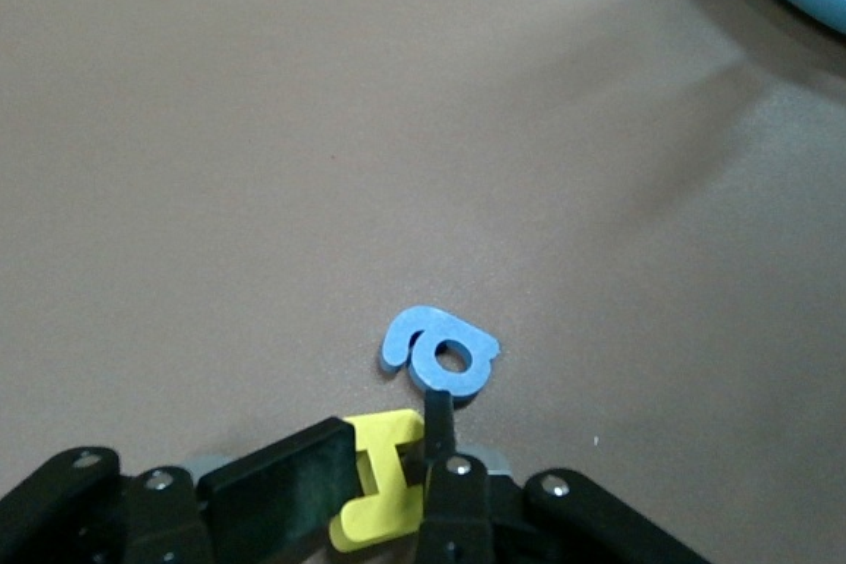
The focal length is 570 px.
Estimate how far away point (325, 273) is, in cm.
18.5
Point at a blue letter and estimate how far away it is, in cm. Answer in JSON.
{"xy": [439, 350], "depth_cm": 17.4}
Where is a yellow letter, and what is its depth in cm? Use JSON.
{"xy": [381, 481], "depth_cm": 14.0}
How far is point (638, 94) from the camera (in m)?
0.254
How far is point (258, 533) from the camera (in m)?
0.089
